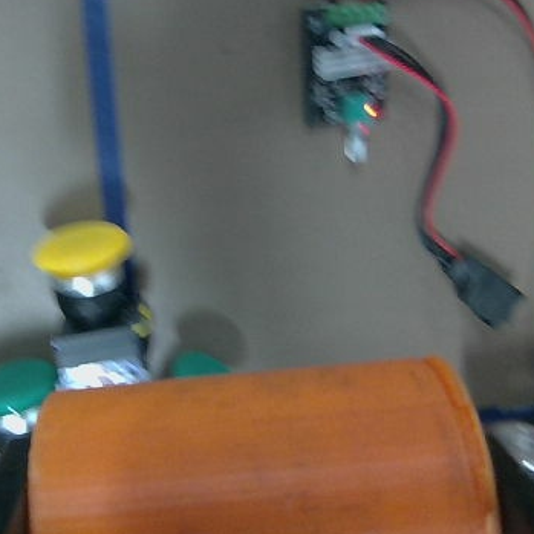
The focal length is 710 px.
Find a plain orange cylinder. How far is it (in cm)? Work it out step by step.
Position in the image: (343, 465)
Edge pixels: (29, 462), (488, 462)
Size in the image = 488 − 29 = 459 px
Actual size ≈ 7.3 cm
Distance = focal length × actual size / size in the image = 710 × 7.3 / 459 = 11.3 cm
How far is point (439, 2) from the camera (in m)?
0.30
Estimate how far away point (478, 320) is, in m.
0.34
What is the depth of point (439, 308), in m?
0.34
